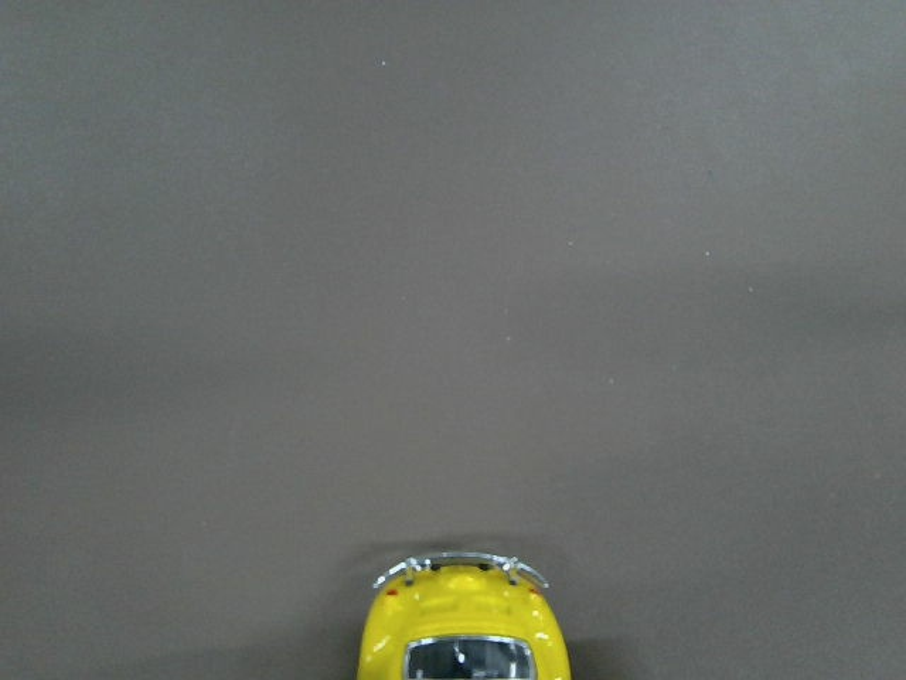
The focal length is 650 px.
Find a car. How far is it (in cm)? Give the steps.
Position in the image: (455, 615)
Edges: (368, 616), (552, 616)
Size in pixels = 552 − 368 = 184 px
Physical size ≈ 4.3 cm
Distance from the camera = focal length × physical size ÷ size in pixels = 650 × 4.3 ÷ 184 = 15.2 cm
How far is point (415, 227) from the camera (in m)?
0.212
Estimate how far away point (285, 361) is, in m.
0.191
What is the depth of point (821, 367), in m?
0.198
